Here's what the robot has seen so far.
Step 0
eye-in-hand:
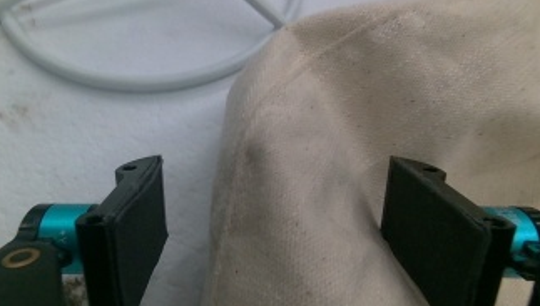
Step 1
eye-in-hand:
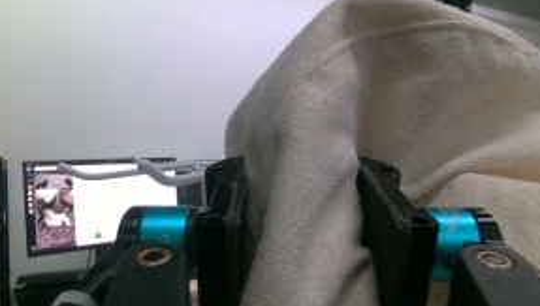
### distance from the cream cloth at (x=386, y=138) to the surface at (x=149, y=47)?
3.210m.

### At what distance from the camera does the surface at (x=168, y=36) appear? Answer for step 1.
3.158m.

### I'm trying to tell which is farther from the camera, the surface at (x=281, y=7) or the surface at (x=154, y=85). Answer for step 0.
The surface at (x=281, y=7).

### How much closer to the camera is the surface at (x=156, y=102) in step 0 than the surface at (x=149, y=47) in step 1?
2.960m.

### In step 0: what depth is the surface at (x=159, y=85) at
0.136m.

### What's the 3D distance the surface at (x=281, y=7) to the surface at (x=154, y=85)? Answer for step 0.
0.071m.

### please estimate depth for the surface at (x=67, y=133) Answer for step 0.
0.124m.

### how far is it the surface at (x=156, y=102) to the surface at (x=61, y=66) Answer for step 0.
0.039m.

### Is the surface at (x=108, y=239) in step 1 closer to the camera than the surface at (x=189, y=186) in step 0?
No.

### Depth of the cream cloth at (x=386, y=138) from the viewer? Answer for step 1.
0.130m.

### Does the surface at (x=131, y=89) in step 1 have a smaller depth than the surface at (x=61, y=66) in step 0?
No.

